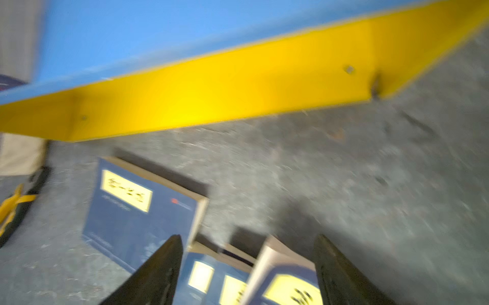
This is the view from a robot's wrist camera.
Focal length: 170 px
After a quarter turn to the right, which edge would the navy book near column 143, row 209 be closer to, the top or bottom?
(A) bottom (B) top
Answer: B
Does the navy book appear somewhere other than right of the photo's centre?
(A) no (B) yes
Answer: B
